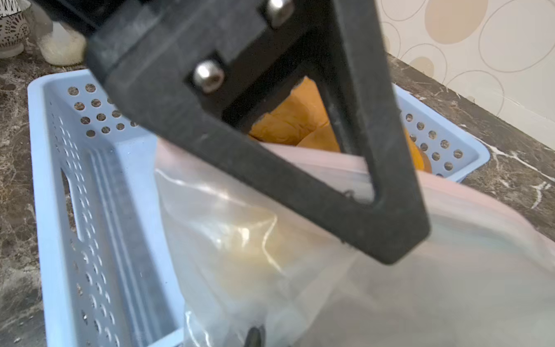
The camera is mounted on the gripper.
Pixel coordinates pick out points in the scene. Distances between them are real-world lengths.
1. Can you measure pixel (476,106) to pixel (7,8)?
Pixel (476,106) and pixel (7,8) are 30.6 in apart.
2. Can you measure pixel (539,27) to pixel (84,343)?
Pixel (539,27) and pixel (84,343) are 25.7 in apart.
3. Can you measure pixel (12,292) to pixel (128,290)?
Pixel (12,292) and pixel (128,290) are 3.4 in apart.
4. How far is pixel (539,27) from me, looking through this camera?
As far as I can tell, pixel (539,27) is 17.7 in from the camera.
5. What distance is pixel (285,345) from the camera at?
The distance between the lens and pixel (285,345) is 3.2 in.
